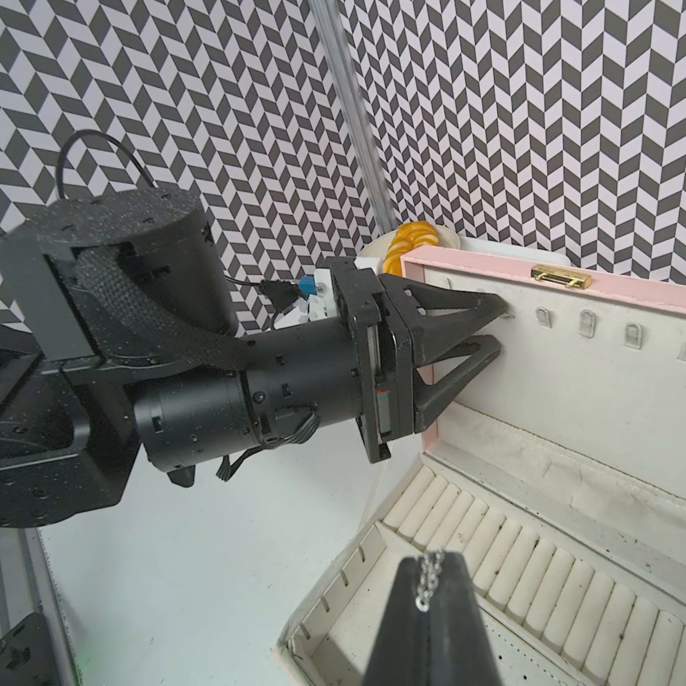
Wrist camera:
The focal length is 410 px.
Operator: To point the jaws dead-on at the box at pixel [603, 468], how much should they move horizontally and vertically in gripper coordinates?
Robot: 5.1 inches right, then 4.4 inches down
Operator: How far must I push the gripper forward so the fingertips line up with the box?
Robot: 5.7 inches
